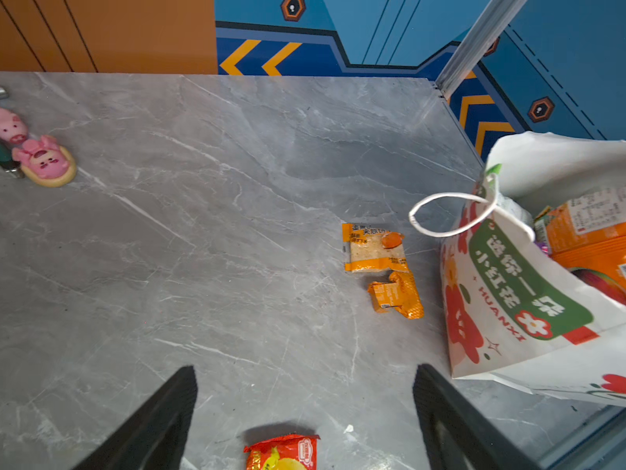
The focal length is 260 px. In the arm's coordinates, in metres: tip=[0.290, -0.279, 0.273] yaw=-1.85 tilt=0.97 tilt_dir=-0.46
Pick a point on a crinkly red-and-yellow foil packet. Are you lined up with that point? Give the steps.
Crinkly red-and-yellow foil packet: at (281, 452)
Where the gripper would land if it went straight down: (247, 380)
Error right in the picture ≈ 0.040 m
Error up in the picture ≈ -0.064 m
Picture right, in the arm's axes = (cos(yaw), sin(yaw)) = (cos(-1.85), sin(-1.85)) = (-0.276, -0.961)
Picture up, in the arm's axes = (-sin(yaw), cos(yaw)) = (0.961, -0.276)
Move = error right × picture right + error up × picture up = 0.040 × (-0.276, -0.961) + (-0.064) × (0.961, -0.276) = (-0.073, -0.021) m
Target = tip + move = (0.290, -0.279) + (-0.073, -0.021) = (0.217, -0.300) m
Distance to move = √((-0.073)² + (-0.021)²) = 0.076 m
Lined up (within 0.02 m)? 0.076 ≥ 0.02, so no
